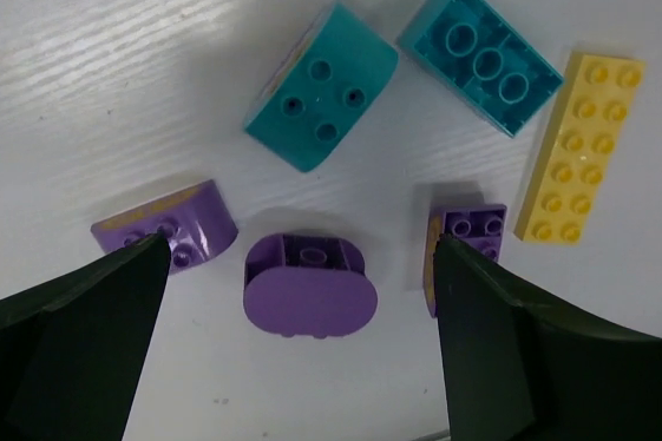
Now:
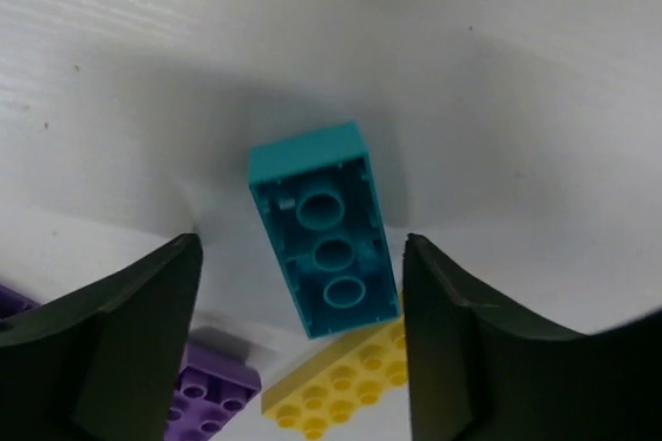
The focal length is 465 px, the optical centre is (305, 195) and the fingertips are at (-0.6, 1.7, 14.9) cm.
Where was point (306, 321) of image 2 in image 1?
[502, 124]
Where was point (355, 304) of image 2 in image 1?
[527, 93]
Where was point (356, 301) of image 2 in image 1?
[526, 89]
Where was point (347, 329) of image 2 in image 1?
[534, 115]
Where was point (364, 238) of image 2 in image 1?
[501, 41]
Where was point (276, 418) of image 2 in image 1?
[534, 236]
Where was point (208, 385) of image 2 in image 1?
[469, 218]
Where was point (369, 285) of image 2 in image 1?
[527, 73]
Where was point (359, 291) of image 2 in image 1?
[523, 82]
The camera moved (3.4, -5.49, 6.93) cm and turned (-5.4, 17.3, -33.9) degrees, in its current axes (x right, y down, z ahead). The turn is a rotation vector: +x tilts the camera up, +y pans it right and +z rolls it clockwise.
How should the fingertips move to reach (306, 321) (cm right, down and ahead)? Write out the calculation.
In image 1: (502, 124)
Lens distortion: small
Without the rotation = (502, 124) rotated by (5.4, -17.3, 33.9) degrees = (377, 164)
Disparity in y = 164 − 321 = -157 px
Pixels from centre = 164 − 195 = -31 px
Depth = (focal length × move down − pixels from centre × move ahead) / disparity = (465 × (-5.49) − (-31) × 6.93) / (-157) = (-2552.85 − (-214.83)) / (-157) = -2338.02 / (-157) = 14.9 cm
Right of the camera = (x − centre x) × depth / focal length = (306 − 305) × 14.9 / 465 = 0.0 cm
Down from the camera = (y − centre y) × depth / focal length = (321 − 195) × 14.9 / 465 = 4.0 cm
From the fingertips = (right, down, depth) − fingertips = (0.0, 4.0, 14.9) − (-0.6, 1.7, 14.9) = (0.6, 2.3, 0.0) cm
Between the fingers? maybe
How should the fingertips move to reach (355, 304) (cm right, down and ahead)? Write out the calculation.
In image 1: (527, 93)
Lens distortion: small
Without the rotation = (527, 93) rotated by (5.4, -17.3, 33.9) degrees = (409, 153)
Disparity in y = 153 − 304 = -151 px
Pixels from centre = 153 − 195 = -42 px
Depth = (focal length × move down − pixels from centre × move ahead) / disparity = (465 × (-5.49) − (-42) × 6.93) / (-151) = (-2552.85 − (-291.06)) / (-151) = -2261.79 / (-151) = 15.0 cm
Right of the camera = (x − centre x) × depth / focal length = (355 − 305) × 15.0 / 465 = 1.6 cm
Down from the camera = (y − centre y) × depth / focal length = (304 − 195) × 15.0 / 465 = 3.5 cm
From the fingertips = (right, down, depth) − fingertips = (1.6, 3.5, 15.0) − (-0.6, 1.7, 14.9) = (2.2, 1.8, 0.1) cm
Between the fingers? maybe
